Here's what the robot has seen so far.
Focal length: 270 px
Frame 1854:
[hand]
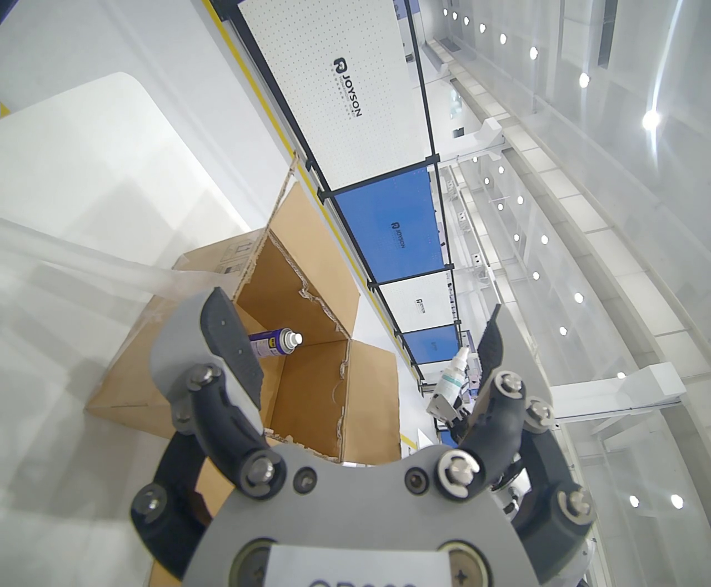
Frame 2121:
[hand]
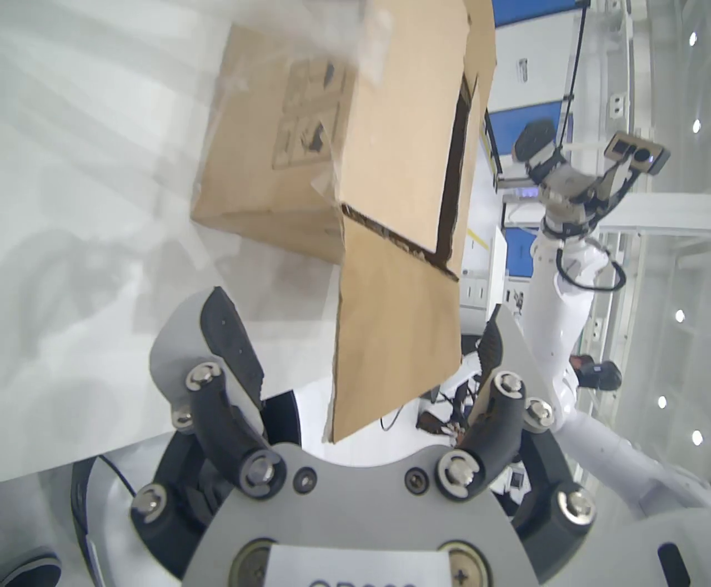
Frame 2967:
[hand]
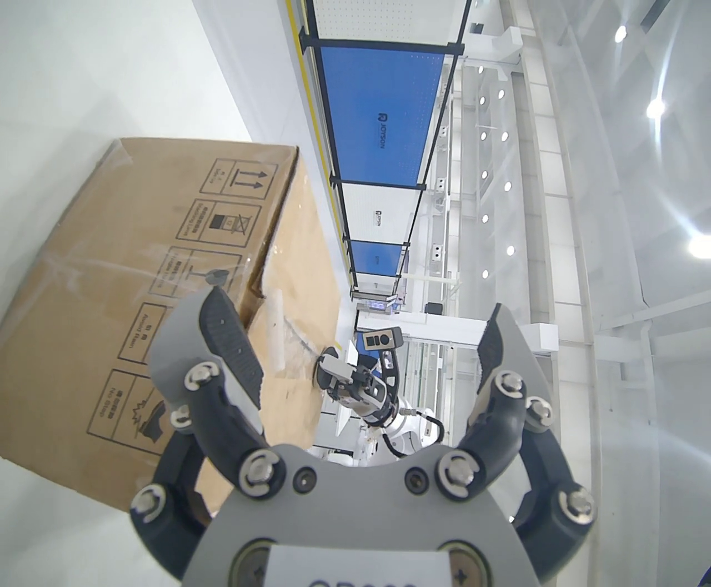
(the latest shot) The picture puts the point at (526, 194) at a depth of 5.5 meters.
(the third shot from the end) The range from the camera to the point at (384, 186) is 2.6 meters.
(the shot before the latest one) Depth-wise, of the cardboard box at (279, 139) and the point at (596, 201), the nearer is the cardboard box at (279, 139).
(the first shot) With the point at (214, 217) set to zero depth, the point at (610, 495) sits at 4.1 meters.
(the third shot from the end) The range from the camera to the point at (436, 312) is 4.2 meters.
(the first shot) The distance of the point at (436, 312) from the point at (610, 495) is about 5.2 meters.
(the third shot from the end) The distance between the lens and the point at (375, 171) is 2.4 meters.
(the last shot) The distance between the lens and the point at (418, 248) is 6.4 meters.
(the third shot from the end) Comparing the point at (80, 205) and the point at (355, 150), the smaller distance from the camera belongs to the point at (80, 205).
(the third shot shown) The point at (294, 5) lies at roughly 1.6 meters from the camera.
